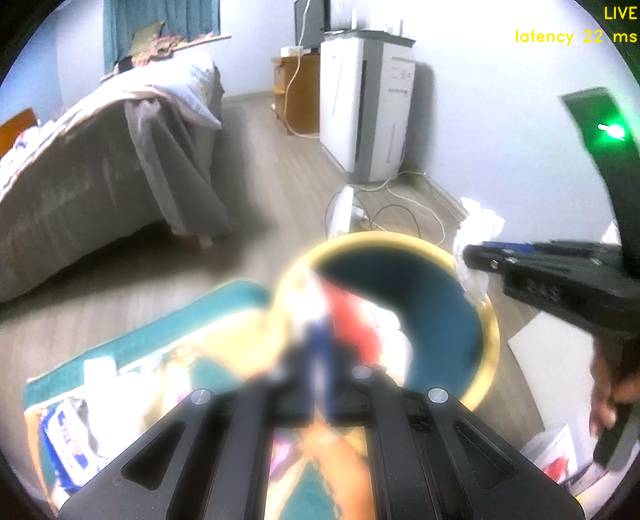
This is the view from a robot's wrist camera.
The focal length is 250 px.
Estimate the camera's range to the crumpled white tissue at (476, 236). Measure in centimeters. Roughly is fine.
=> 17
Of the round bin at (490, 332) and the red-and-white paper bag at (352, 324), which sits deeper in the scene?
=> round bin
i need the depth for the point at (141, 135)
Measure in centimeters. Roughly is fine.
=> 36
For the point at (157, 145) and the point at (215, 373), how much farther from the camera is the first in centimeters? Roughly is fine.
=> 18
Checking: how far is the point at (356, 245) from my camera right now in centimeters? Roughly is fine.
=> 32
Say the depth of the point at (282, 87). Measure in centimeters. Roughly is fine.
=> 117
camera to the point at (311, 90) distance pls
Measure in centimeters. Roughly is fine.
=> 113
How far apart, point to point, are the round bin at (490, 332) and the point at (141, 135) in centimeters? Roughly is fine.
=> 69
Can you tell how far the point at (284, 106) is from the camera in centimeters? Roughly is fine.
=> 120
